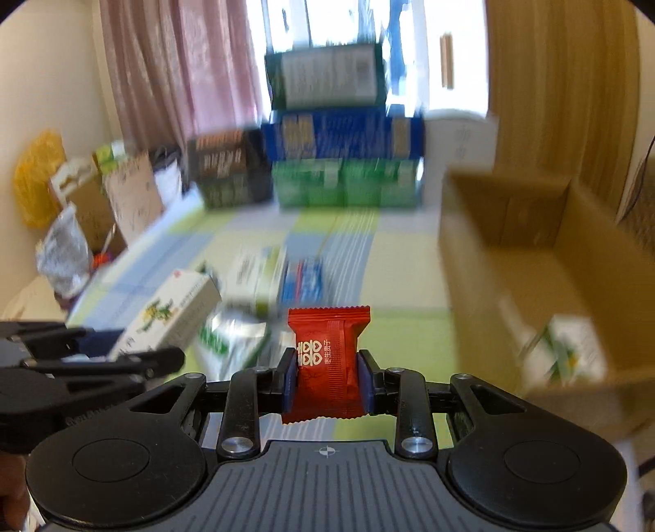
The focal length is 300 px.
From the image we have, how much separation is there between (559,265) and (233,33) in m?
1.622

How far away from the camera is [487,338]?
0.629 ft

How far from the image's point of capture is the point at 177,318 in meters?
0.188

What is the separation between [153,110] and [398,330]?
1.910 meters

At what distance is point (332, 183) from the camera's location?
1.741 feet

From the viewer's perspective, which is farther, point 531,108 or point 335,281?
point 531,108

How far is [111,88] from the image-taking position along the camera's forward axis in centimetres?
131.7

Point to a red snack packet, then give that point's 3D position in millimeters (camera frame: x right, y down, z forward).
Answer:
[327,364], at (0, 35, 131)

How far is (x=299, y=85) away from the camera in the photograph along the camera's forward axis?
43.2cm

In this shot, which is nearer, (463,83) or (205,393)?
(205,393)

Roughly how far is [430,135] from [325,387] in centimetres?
47.5

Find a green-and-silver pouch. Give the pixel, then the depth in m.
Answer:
[233, 339], 0.298 m

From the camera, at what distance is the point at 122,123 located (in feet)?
4.781

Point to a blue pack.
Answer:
(305, 276)

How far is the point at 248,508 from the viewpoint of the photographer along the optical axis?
0.040 m

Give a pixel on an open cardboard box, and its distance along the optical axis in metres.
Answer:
(511, 228), 0.397 metres

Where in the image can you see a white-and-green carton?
(569, 351)

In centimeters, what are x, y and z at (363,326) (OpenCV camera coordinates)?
(1.8, 2.1, 14.6)

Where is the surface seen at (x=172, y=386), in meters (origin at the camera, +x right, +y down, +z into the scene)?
(-0.046, 0.031, 0.079)

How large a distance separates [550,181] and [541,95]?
0.368 m

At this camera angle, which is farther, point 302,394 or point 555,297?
point 555,297

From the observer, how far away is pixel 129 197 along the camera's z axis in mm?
1109

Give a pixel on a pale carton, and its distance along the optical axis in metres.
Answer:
(257, 278), 0.379 metres
